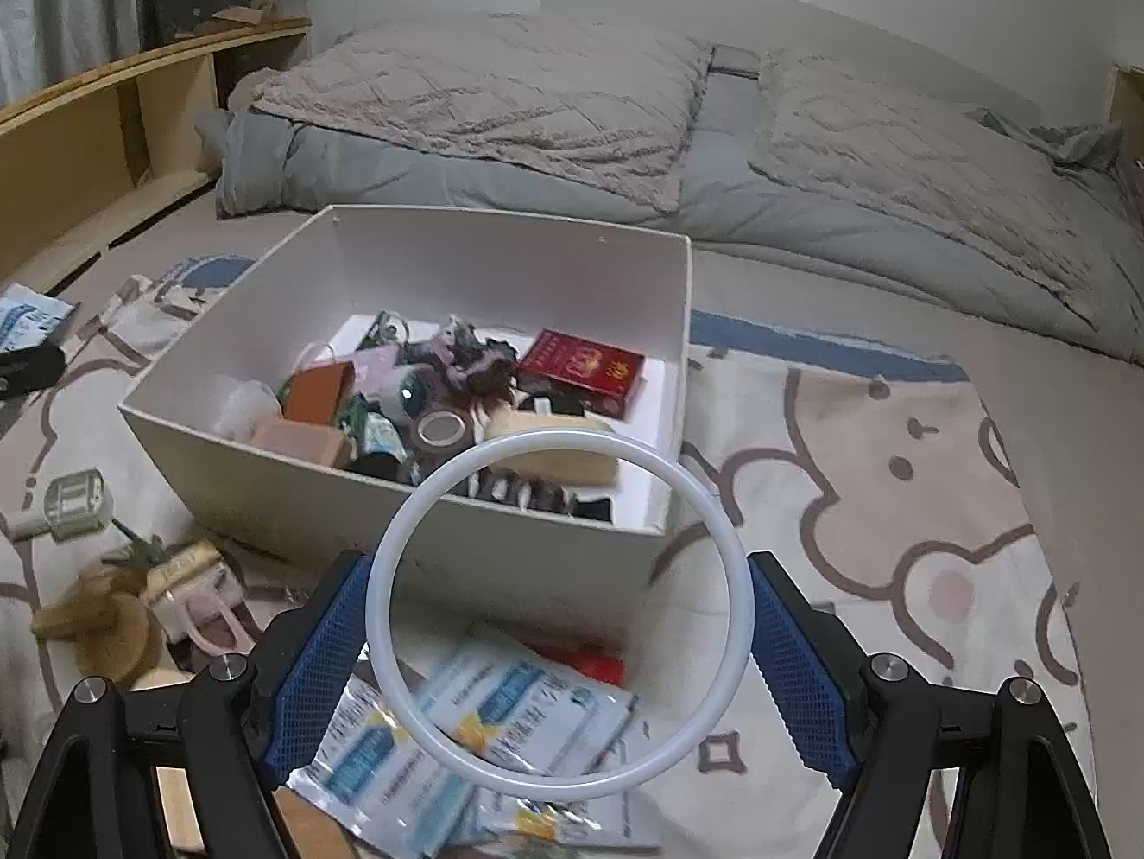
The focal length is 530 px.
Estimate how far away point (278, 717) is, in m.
0.063
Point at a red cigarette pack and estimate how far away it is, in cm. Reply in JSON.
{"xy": [599, 373], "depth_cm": 39.9}
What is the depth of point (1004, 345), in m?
0.558
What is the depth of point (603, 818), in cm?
18.4
